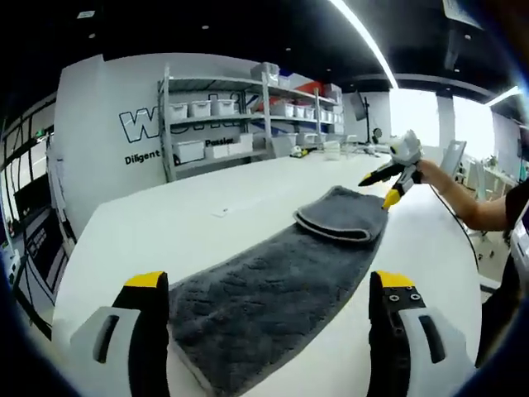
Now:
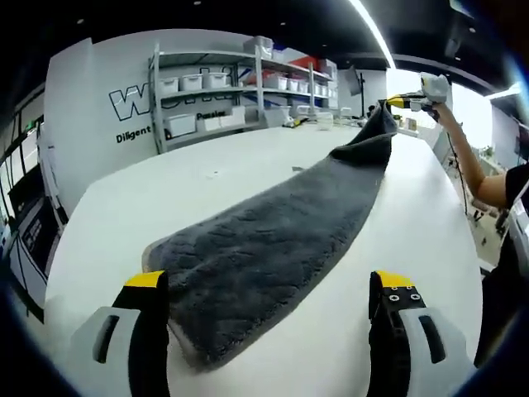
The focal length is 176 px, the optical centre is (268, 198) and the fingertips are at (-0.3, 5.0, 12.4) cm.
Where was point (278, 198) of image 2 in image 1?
[286, 245]
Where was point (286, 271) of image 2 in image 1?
[294, 321]
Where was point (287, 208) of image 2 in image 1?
[295, 256]
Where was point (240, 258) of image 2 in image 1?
[251, 307]
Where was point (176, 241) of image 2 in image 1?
[189, 288]
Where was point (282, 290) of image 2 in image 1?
[289, 338]
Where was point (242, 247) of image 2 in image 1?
[253, 297]
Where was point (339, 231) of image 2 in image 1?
[344, 280]
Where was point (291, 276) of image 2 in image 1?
[298, 326]
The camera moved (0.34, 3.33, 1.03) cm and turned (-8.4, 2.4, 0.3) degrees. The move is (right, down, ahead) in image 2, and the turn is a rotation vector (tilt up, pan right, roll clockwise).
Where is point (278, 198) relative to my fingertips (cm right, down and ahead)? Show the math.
Same point in image 1: (286, 245)
Lens distortion: small
Corrected for the turn = (286, 245) rotated by (8.4, -2.4, -0.3) degrees = (278, 218)
Shift in y = 218 - 198 = 20 px
Pixels from centre = 218 - 198 = 20 px
Depth = (focal length * move down - pixels from centre * move ahead) / shift = (176 * 3.33 - 20 * 1.03) / 20 = (586.08 - 20.6) / 20 = 565.48 / 20 = 28.3 cm
Right of the camera = (x - centre x) * depth / focal length = (278 - 268) * 28.3 / 176 = 1.6 cm
Down from the camera = (y - centre y) * depth / focal length = (198 - 198) * 28.3 / 176 = 0.0 cm
Offset = (right, down, depth) - fingertips = (1.6, 0.0, 28.3) - (-0.3, 5.0, 12.4) = (1.9, -5.0, 15.9) cm
Between the fingers? no
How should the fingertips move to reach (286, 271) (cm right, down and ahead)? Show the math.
Same point in image 1: (294, 321)
Lens distortion: too large to triangulate
Estimated depth: about 15.0 cm
Right of the camera: about 1.7 cm
Down from the camera: about 6.7 cm
Offset = (right, down, depth) - fingertips = (1.7, 6.7, 15.0) - (-0.3, 5.0, 12.4) = (2.0, 1.7, 2.6) cm
Between the fingers? no
